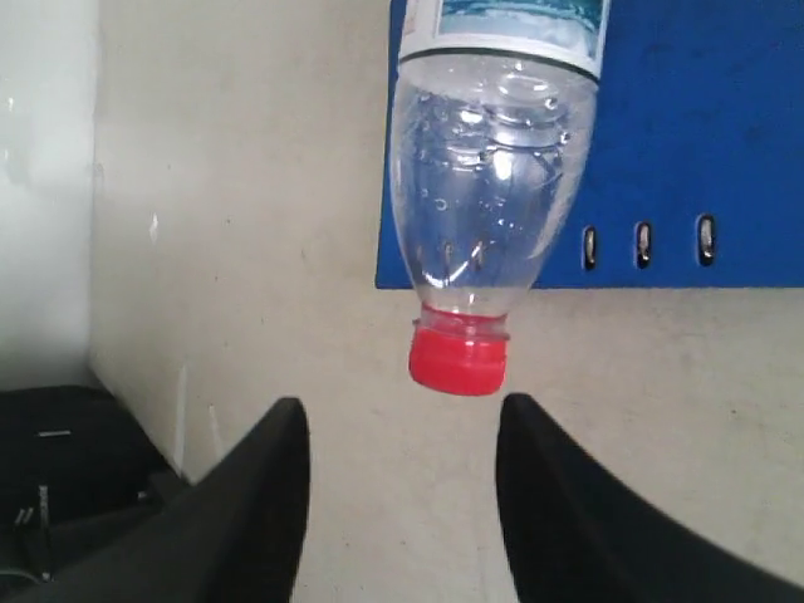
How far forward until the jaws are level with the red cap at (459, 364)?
57 mm
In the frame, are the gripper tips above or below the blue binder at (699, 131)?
below
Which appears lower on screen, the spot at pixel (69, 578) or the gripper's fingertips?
the spot at pixel (69, 578)
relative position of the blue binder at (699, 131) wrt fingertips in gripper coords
right by 91 mm, up by 47 mm, forward by 88 mm
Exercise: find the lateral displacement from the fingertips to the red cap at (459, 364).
right by 18 mm
